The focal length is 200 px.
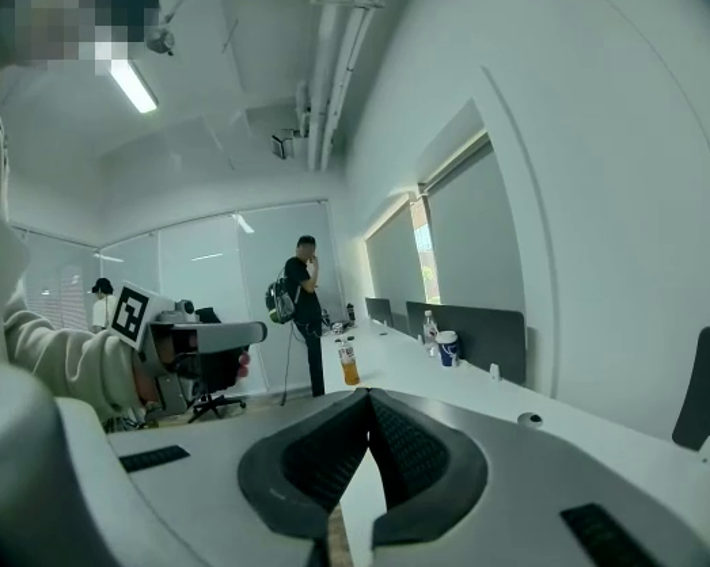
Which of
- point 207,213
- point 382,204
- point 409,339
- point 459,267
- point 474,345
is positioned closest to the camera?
point 474,345

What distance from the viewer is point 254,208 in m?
2.442

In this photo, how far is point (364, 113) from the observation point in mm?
1647

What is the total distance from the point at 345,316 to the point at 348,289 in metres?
0.347

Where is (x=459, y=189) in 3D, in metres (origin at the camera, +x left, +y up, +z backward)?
(-0.551, 0.510, -0.969)

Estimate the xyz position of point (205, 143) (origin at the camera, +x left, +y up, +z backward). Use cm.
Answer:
(215.8, 200.8, -230.2)

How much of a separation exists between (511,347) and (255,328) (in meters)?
0.687

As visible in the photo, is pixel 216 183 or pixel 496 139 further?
pixel 216 183

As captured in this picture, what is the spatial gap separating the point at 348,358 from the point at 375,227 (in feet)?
5.345

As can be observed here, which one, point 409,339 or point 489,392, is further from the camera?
point 409,339

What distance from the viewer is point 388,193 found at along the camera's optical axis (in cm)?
141.2

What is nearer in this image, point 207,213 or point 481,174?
point 481,174

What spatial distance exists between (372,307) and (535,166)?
1808 millimetres

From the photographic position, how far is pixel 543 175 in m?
0.415

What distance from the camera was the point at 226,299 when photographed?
2302 millimetres

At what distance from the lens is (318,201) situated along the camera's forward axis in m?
2.620

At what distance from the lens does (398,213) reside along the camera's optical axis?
1629mm

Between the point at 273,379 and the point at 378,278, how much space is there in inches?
70.57

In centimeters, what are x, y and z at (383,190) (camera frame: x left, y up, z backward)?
(-21.2, 71.6, -149.9)

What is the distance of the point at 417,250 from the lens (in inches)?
56.48

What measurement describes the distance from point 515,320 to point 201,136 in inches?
155.18

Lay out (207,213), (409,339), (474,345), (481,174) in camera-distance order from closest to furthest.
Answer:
(474,345), (481,174), (409,339), (207,213)

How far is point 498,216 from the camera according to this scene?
76.1 cm
